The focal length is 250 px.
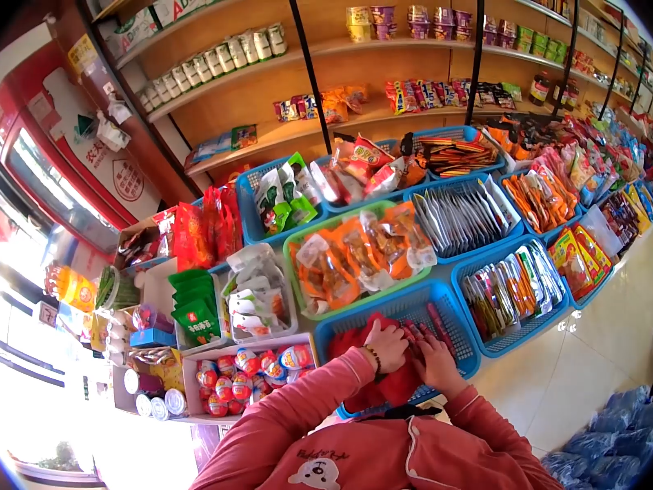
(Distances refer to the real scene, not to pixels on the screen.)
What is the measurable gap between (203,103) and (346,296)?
1.495m

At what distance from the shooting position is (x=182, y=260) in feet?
2.275

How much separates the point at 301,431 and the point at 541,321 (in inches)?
24.08

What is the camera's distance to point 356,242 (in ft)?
1.973

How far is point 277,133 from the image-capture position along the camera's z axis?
1.471m

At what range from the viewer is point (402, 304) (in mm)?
571

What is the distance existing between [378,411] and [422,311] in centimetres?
26.8

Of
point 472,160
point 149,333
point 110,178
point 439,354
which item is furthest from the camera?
point 110,178

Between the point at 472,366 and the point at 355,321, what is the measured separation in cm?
29.7

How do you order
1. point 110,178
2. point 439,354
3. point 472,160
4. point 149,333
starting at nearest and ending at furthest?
point 439,354 < point 149,333 < point 472,160 < point 110,178

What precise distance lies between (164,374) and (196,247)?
0.405 meters

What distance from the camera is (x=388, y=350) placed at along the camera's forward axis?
1.397ft

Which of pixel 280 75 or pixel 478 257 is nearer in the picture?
pixel 478 257

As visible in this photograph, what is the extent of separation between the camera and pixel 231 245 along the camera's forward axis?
28.35 inches

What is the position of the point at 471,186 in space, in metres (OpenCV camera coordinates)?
(0.446, -0.180, 0.668)

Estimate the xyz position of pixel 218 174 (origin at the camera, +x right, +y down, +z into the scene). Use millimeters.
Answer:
(-864, -564, 1838)

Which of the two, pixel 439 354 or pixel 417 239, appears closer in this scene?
pixel 439 354

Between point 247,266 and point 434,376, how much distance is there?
46.8 centimetres

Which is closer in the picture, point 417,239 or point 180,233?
point 417,239

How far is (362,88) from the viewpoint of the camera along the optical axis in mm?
1359

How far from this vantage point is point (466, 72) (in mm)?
1235

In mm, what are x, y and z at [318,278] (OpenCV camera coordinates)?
(-19, 81, 609)

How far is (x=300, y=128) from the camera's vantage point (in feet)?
4.743
